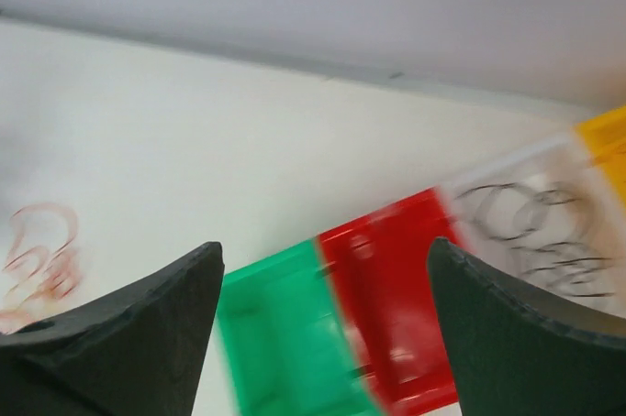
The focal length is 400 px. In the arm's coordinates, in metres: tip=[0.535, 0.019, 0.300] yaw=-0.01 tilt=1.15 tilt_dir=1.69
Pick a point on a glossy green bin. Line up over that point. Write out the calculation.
Glossy green bin: pixel (294, 369)
Going straight down, the gripper lands at: (403, 281)
Gap right in the picture ≈ -0.121 m
Gap up in the picture ≈ -0.091 m
Picture right, in the arm's axes = (cos(yaw), sin(yaw)) = (cos(-0.01), sin(-0.01)) = (1.000, -0.010)
Picture up, in the arm's axes = (-sin(yaw), cos(yaw)) = (0.010, 1.000)
Move = gap right × picture right + gap up × picture up = -0.121 × (1.000, -0.010) + (-0.091) × (0.010, 1.000) = (-0.122, -0.090) m
Target = tip + move = (0.535, 0.019) + (-0.122, -0.090) = (0.413, -0.071) m
Length of the move = √((-0.122)² + (-0.090)²) = 0.152 m
Already lined up (within 0.02 m)? 0.152 ≥ 0.02, so no
